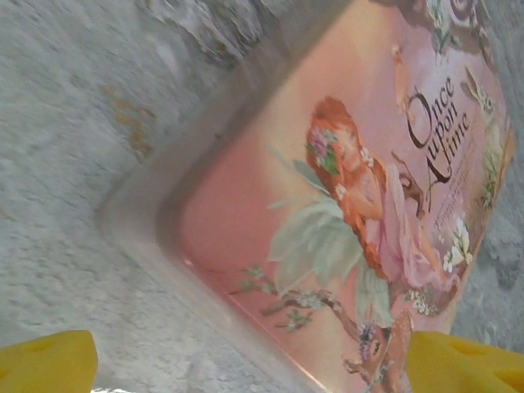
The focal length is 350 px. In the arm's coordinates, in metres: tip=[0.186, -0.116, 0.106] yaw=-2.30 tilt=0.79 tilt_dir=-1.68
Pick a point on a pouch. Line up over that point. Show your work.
Pouch: at (348, 207)
Going straight down, the gripper lands at: (119, 286)
Offset right in the image ≈ 0.062 m
Offset up in the image ≈ 0.038 m
Image right, in the arm's axes = (cos(yaw), sin(yaw)) = (cos(-2.30), sin(-2.30)) = (-0.666, -0.746)
Image up, in the arm's axes = (-sin(yaw), cos(yaw)) = (0.746, -0.666)
Move = offset right × image right + offset up × image up = 0.062 × (-0.666, -0.746) + 0.038 × (0.746, -0.666) = (-0.013, -0.072) m
New position = tip + move = (0.186, -0.116) + (-0.013, -0.072) = (0.173, -0.188) m
Distance to move = √((-0.013)² + (-0.072)²) = 0.073 m
Lined up before the move (within 0.02 m)? 0.073 ≥ 0.02, so no
